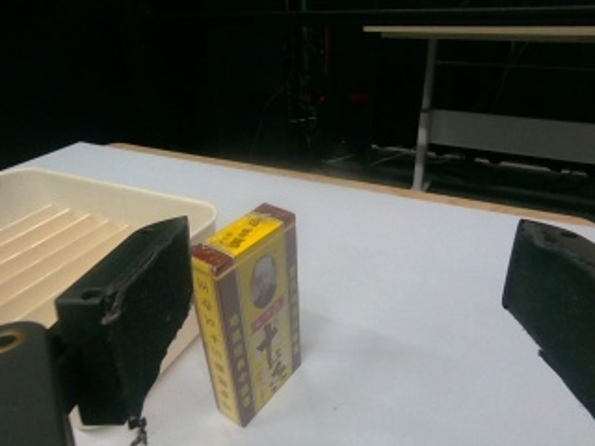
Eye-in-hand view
Please tell me the depth of the box at [255, 316] as seen from the camera. [inches]
Write skip for anything that's not in the picture. 8.5 inches.
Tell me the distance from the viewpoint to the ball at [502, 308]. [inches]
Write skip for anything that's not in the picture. skip
distance from the spot at [543, 413] to the spot at [309, 365]? [inches] 5.8 inches.
